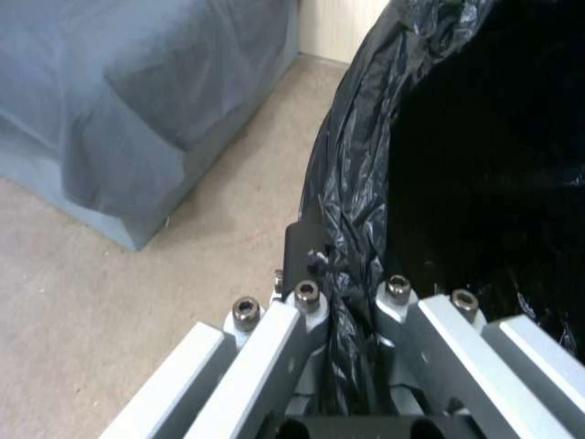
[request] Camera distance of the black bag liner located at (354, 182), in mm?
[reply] The z-distance from the camera to the black bag liner located at (354, 182) is 112 mm.
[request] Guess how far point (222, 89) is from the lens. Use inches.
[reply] Point (222, 89) is at a depth of 24.3 in.
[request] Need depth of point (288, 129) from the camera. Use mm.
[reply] Point (288, 129) has a depth from the camera of 819 mm.
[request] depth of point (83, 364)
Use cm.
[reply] The z-distance from the camera to point (83, 364) is 48.3 cm.
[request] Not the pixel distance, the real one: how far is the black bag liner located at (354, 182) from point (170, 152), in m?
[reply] The segment joining the black bag liner located at (354, 182) and point (170, 152) has a length of 0.425 m.
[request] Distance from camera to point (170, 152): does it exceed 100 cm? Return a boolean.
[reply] False
